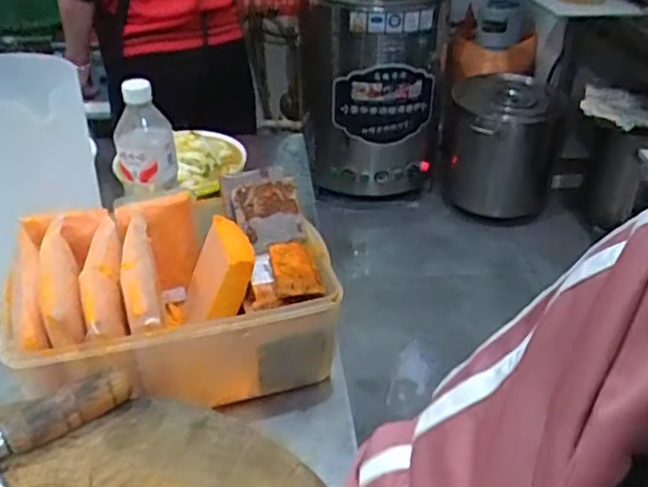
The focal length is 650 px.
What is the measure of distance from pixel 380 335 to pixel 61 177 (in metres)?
1.268

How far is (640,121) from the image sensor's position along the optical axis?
1815 millimetres

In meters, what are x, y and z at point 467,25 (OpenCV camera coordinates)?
(0.449, -0.681, 2.035)

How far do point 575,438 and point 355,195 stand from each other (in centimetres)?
222.5

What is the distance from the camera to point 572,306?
0.223m

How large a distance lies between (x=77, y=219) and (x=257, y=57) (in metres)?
1.684

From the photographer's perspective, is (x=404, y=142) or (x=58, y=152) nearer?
(x=58, y=152)

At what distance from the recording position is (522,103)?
203.8 cm

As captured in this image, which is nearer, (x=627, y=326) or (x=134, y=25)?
(x=627, y=326)

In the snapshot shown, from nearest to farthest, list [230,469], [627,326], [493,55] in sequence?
[627,326] < [230,469] < [493,55]

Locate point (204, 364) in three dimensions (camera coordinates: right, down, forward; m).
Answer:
(-0.112, 0.114, 0.615)

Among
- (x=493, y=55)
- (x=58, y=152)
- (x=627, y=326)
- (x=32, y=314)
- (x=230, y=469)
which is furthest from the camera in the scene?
(x=493, y=55)

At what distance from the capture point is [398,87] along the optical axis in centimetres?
203.9

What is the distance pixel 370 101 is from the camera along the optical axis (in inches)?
80.87

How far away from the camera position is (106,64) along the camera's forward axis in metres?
1.561

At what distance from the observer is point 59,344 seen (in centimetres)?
55.0

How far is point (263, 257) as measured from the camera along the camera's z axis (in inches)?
27.68

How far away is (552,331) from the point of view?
9.02 inches

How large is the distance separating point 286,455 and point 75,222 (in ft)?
1.160

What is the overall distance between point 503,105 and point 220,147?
1.260 m

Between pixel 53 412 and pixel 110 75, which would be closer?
pixel 53 412

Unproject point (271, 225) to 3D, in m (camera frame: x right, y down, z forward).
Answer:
(-0.057, -0.019, 0.706)

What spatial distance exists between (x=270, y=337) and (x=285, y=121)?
69.52 inches
